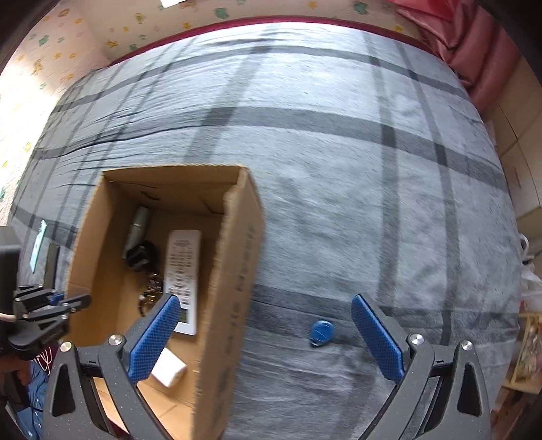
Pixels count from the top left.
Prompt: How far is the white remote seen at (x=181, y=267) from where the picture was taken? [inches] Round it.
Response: The camera sees the white remote seen at (x=181, y=267) at a depth of 10 in.

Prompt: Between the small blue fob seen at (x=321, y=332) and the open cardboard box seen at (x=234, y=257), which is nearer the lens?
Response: Looking at the open cardboard box seen at (x=234, y=257) and the small blue fob seen at (x=321, y=332), what sits nearer the lens is the open cardboard box.

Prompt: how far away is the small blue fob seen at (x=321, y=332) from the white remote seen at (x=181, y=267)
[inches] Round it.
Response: The small blue fob seen at (x=321, y=332) lies at a distance from the white remote seen at (x=181, y=267) of about 7 in.

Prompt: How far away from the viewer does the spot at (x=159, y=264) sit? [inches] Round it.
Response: The z-distance from the camera to the spot at (x=159, y=264) is 11 in.

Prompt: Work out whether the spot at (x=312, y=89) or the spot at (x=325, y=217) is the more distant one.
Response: Comparing the spot at (x=325, y=217) and the spot at (x=312, y=89), the more distant object is the spot at (x=312, y=89).

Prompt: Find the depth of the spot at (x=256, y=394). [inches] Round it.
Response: Along the camera's viewing axis, the spot at (x=256, y=394) is 8 in out.

